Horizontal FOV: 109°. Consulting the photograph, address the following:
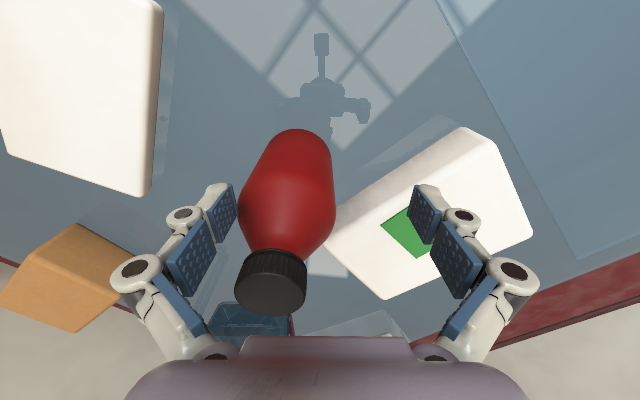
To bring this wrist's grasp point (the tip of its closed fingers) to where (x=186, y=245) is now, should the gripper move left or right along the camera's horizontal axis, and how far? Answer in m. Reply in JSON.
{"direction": "left", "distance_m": 0.055}

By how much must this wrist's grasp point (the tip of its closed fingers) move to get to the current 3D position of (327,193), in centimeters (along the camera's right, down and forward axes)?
(0.3, -0.3, 0.8)

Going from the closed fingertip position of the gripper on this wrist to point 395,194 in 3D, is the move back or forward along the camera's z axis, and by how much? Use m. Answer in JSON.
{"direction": "forward", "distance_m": 0.072}

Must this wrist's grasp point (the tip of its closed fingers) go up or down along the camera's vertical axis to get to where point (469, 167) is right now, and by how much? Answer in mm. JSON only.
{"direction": "up", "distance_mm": 26}

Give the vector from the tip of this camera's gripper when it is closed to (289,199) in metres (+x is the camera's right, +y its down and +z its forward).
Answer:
(-0.019, 0.000, -0.008)

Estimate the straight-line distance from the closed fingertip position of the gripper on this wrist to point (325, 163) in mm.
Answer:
51

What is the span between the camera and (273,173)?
0.461ft

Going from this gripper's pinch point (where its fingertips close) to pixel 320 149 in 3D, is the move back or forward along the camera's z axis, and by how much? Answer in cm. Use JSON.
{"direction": "forward", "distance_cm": 5.6}

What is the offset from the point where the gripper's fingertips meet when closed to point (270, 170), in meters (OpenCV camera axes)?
(-0.033, -0.018, 0.004)

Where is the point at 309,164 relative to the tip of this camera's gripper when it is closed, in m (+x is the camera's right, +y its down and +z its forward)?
(-0.009, -0.024, 0.018)

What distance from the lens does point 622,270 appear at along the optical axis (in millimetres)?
343

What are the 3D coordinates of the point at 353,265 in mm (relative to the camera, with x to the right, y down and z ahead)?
(37, 73, 253)

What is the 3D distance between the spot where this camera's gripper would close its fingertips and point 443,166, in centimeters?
12.1

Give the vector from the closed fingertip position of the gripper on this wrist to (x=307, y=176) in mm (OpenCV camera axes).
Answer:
(-10, -14, 3)

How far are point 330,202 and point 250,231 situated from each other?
0.053m

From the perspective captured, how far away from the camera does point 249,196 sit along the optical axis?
0.456 ft

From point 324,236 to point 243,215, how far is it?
5.3 centimetres

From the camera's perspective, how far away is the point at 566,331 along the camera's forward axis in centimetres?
165.7

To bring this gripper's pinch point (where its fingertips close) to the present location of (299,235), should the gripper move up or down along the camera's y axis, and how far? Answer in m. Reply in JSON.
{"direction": "down", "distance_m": 0.020}

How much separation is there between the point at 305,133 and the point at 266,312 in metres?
0.152
